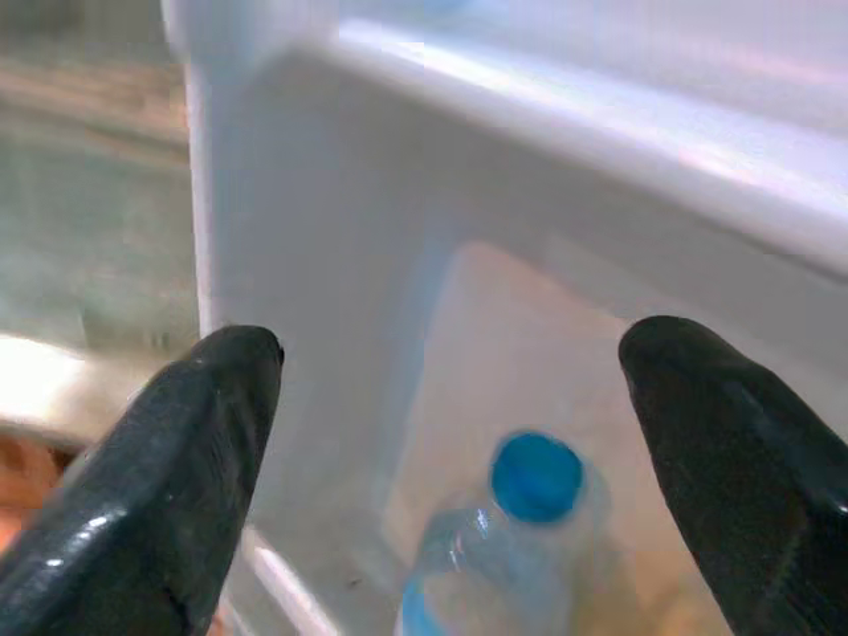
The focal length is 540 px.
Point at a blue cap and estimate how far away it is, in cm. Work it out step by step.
Location: (537, 473)
Opposite edges: (522, 519), (549, 438)
Apparent span = sqrt((549 - 522)^2 + (519 - 438)^2) = 85 px
Real span ≈ 2.5 cm
Depth = focal length * real span / apparent span = 540 * 2.5 / 85 = 15.9 cm
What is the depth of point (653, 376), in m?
0.089
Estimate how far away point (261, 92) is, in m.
0.141
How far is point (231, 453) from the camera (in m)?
0.072
